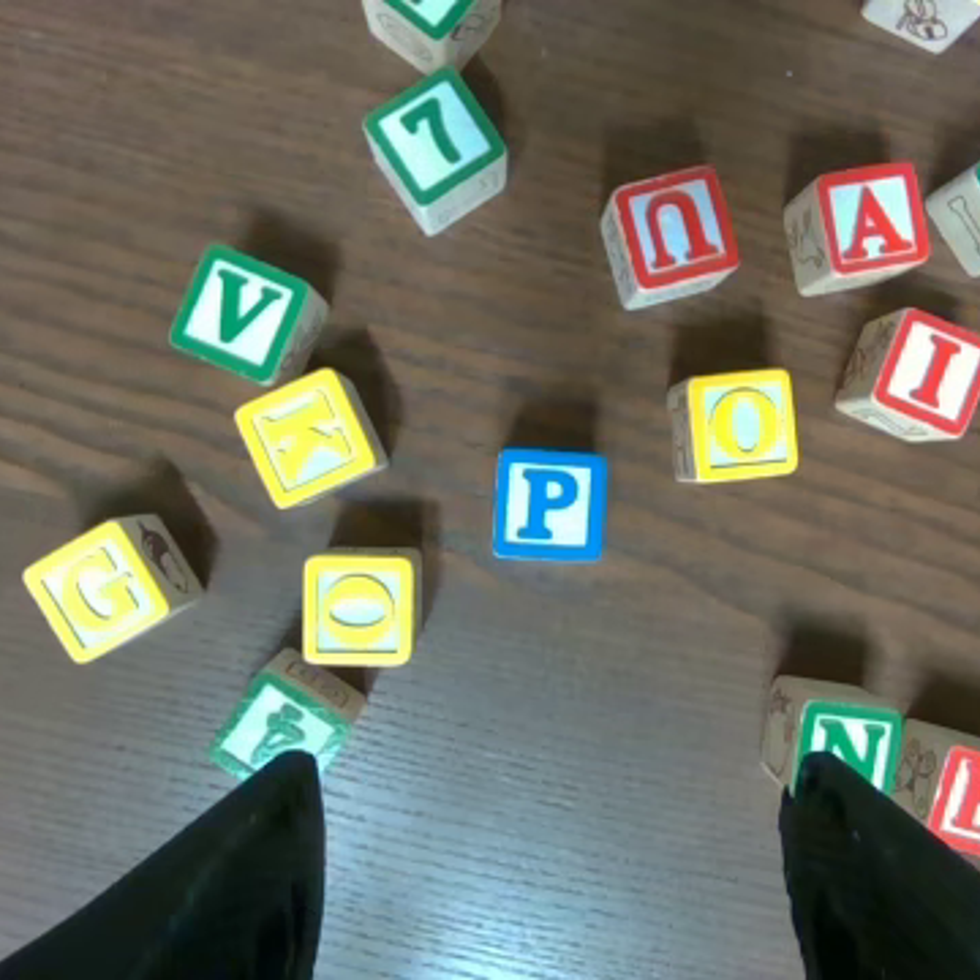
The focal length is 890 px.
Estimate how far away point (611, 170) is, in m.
0.274
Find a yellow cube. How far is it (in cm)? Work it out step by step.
Pixel: (115, 583)
Endpoints: (83, 534), (142, 632)
Size in the image = sqrt((142 - 83)^2 + (632 - 534)^2) = 114 px
Real size: about 3.1 cm
Depth = focal length * real size / size in the image = 890 * 3.1 / 114 = 24.2 cm
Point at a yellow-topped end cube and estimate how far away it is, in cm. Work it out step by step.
Pixel: (363, 583)
Endpoints: (360, 551), (360, 665)
Size in the image = 665 - 551 = 114 px
Real size: about 3.1 cm
Depth = focal length * real size / size in the image = 890 * 3.1 / 114 = 24.2 cm
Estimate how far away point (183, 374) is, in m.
0.268
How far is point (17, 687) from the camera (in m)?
0.267
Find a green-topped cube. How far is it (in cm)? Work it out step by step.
Pixel: (436, 140)
Endpoints: (403, 96), (476, 208)
Size in the image = sqrt((476 - 403)^2 + (208 - 96)^2) = 134 px
Real size: about 3.6 cm
Depth = focal length * real size / size in the image = 890 * 3.6 / 134 = 23.9 cm
